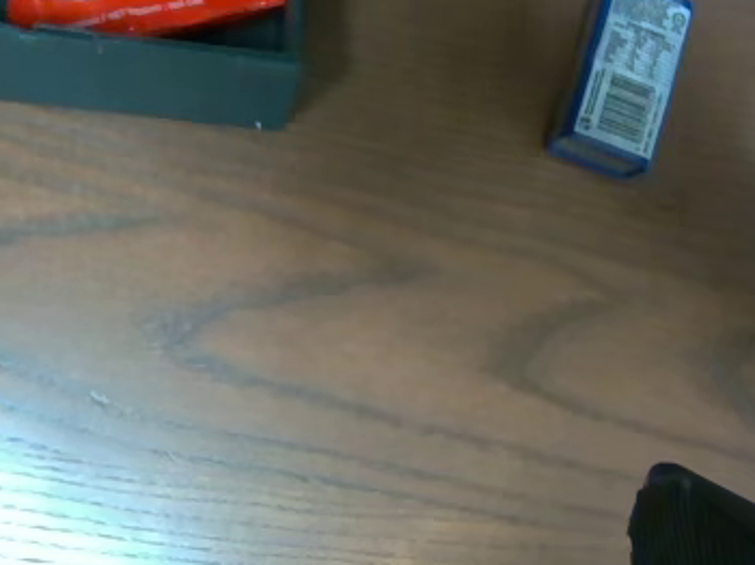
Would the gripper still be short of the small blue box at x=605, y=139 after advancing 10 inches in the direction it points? no
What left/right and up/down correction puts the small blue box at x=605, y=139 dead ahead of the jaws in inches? 4.9 inches to the right / 0.1 inches up
